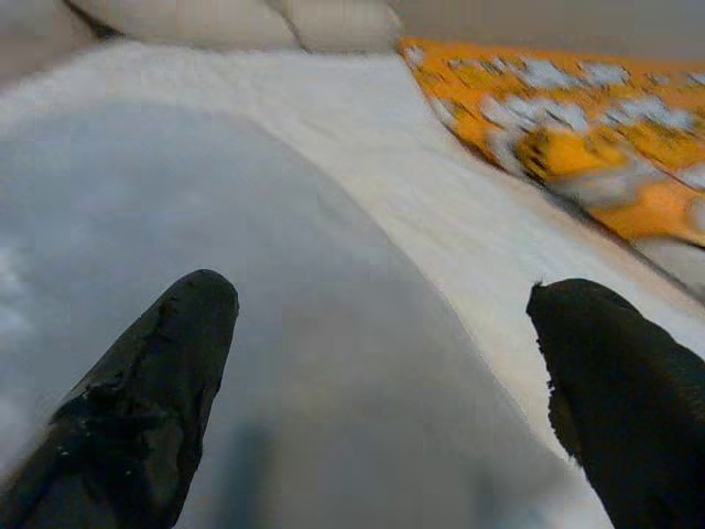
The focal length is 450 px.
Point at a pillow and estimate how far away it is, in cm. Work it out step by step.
Location: (366, 19)
Edge pixels: (293, 25), (400, 25)
Span in the image = 400 − 293 = 107 px
Physical span ≈ 26.6 cm
Distance = focal length × physical span / span in the image = 450 × 26.6 / 107 = 111.9 cm
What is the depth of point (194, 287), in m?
0.090
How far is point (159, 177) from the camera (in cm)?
22.2
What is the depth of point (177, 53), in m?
0.978
